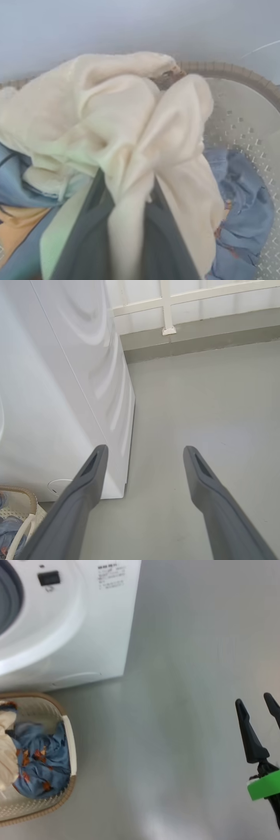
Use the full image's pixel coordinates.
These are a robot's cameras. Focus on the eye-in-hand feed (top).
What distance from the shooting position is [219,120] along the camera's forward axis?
272mm

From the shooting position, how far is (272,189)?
248 millimetres

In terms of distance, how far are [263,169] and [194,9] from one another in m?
0.152

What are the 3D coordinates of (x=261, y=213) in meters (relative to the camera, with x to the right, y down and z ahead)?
(0.106, 0.064, 0.257)

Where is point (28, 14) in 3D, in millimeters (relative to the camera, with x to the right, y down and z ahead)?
(-61, -68, 148)

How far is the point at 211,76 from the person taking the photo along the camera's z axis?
0.224 m

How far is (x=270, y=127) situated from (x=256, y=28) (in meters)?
0.078

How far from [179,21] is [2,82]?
5.36 inches

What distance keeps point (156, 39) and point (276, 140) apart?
123 millimetres

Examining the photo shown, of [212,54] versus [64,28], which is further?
[212,54]

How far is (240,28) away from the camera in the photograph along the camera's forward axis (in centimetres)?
20.7

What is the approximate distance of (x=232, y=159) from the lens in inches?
10.45

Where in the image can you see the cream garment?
(110, 109)

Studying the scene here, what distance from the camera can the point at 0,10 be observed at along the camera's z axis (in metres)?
0.142

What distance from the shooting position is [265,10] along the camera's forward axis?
191mm

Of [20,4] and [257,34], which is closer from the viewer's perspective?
[20,4]

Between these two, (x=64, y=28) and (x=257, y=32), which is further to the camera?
(x=257, y=32)

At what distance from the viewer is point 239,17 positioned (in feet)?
0.632
